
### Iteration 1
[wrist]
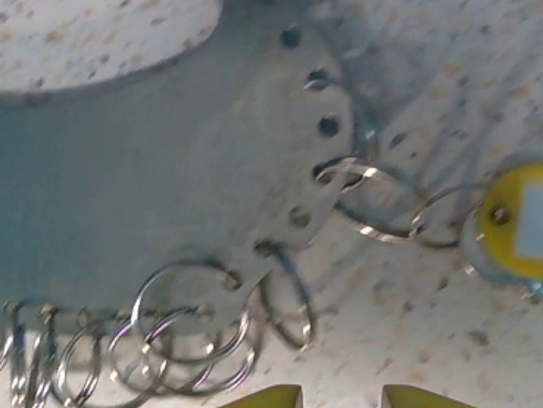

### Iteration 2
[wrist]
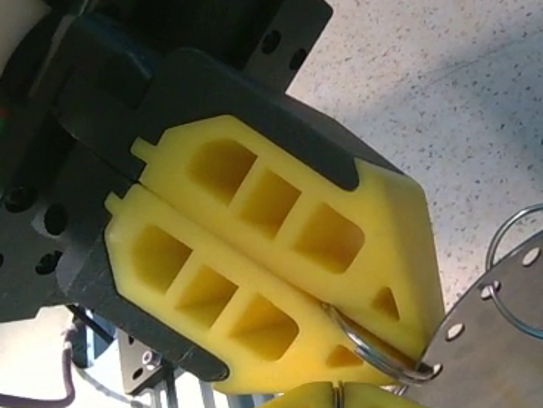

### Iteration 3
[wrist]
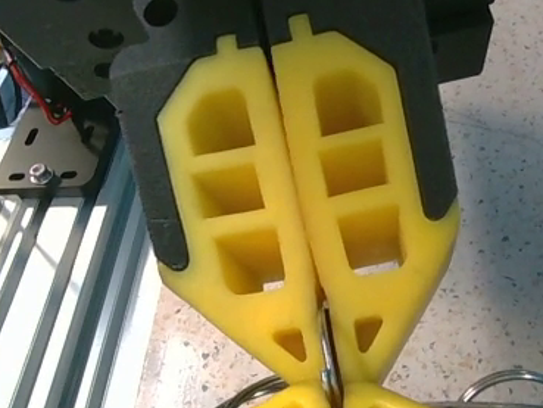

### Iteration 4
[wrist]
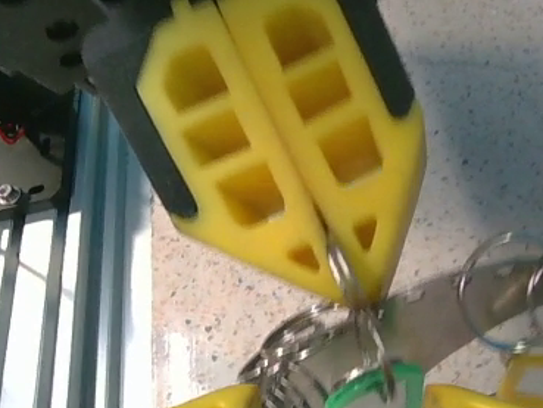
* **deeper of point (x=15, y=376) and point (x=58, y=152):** Point (x=58, y=152).
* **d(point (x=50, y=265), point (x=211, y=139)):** 281 millimetres.
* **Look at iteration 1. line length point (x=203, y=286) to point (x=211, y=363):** 17 millimetres.
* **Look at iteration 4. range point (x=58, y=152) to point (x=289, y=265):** 324 millimetres.
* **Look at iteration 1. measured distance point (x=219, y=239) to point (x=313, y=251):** 21 millimetres.
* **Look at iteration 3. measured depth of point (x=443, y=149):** 93 millimetres.
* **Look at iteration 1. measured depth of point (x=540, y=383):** 111 millimetres.
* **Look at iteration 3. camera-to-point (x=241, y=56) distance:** 98 millimetres.
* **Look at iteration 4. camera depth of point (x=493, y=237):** 297 millimetres.
